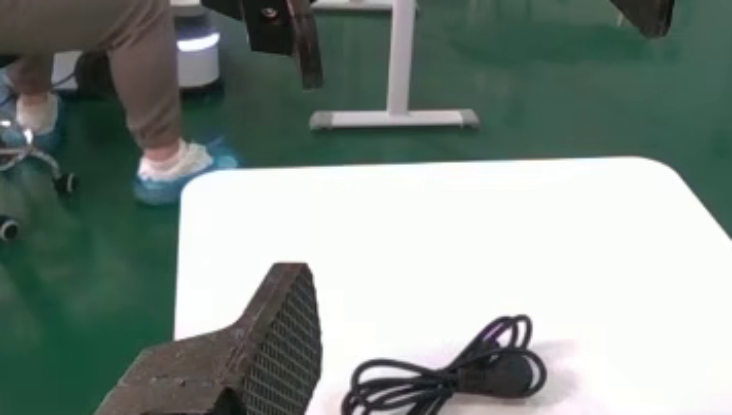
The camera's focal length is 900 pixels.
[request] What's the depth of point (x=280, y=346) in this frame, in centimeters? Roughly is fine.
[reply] Around 13 cm.
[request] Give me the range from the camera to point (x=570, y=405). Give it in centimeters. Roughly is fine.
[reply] About 73 cm from the camera.
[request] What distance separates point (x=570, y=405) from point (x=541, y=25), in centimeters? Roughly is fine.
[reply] Close to 292 cm.
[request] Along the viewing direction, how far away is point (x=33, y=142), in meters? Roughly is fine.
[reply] Approximately 2.47 m.
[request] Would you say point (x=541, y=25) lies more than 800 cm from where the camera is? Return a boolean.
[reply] false
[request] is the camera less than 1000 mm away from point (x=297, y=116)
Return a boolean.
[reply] false
